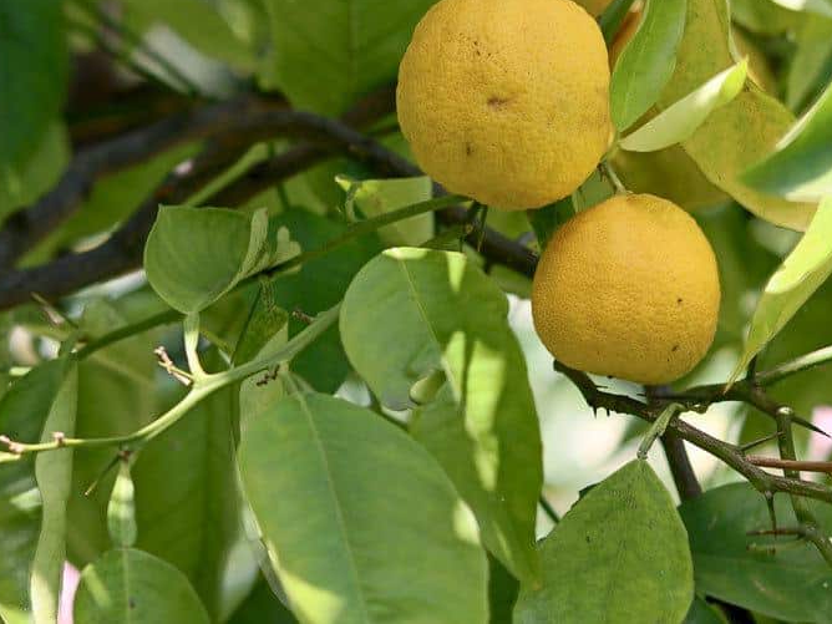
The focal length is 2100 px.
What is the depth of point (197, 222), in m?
0.67
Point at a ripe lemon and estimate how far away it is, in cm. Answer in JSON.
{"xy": [507, 92], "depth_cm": 63.5}
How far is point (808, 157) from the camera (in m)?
0.56
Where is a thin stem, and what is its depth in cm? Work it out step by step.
Pixel: (283, 265)
Edge pixels: (74, 355), (466, 198)
Apparent size = √((466 - 74)² + (355 - 198)²) = 422 px
Actual size ≈ 13.8 cm
Depth = focal length × actual size / apparent size = 2100 × 13.8 / 422 = 68.7 cm
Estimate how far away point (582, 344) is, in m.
0.65
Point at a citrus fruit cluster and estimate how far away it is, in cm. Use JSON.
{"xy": [547, 146], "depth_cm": 63.7}
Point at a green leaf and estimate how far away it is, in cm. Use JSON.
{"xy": [710, 60], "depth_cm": 67.2}
